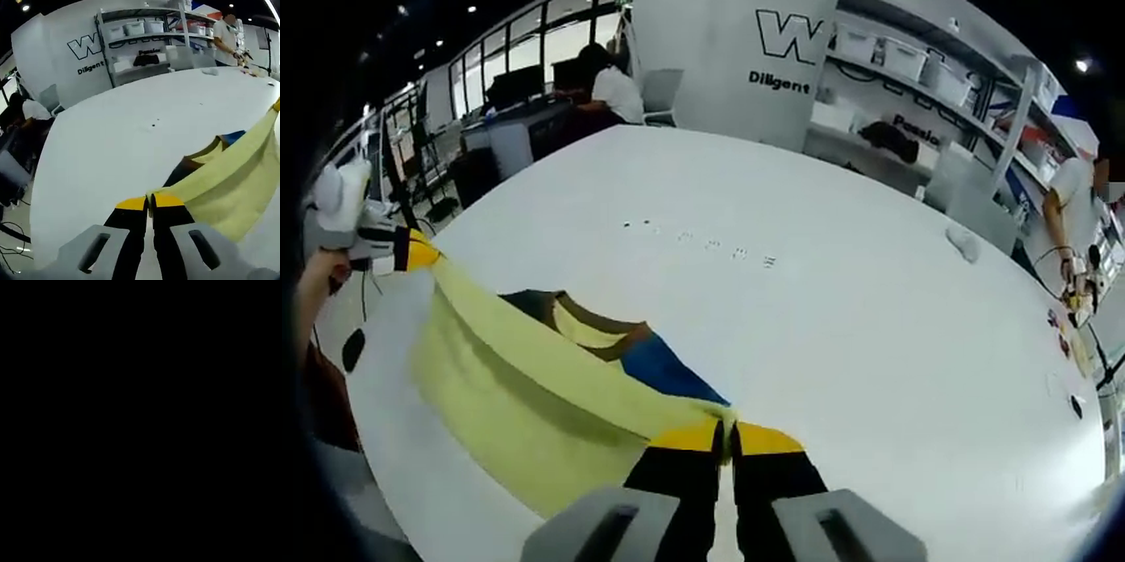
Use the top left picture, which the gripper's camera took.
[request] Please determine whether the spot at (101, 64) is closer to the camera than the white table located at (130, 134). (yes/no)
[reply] no
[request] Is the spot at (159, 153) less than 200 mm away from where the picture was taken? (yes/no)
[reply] no
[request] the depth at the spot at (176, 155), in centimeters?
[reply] approximately 28.4 cm
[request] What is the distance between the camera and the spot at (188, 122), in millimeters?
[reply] approximately 366 mm
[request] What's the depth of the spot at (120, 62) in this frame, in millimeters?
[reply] approximately 1619 mm
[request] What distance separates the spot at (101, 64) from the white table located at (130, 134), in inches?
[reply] approximately 90.1 in
